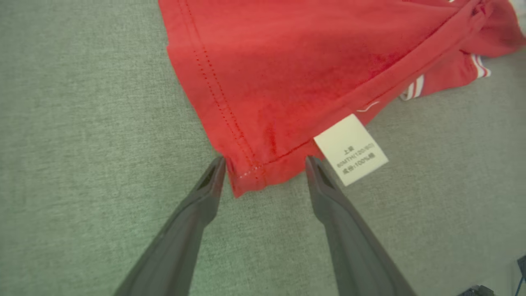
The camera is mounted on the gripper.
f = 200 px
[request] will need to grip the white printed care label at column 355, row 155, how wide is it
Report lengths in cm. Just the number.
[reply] 2.7
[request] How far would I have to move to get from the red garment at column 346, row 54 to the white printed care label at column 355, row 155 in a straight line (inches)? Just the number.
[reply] 2.8
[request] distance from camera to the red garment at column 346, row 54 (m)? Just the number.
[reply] 0.131
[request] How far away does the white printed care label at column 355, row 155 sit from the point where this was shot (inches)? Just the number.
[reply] 4.4
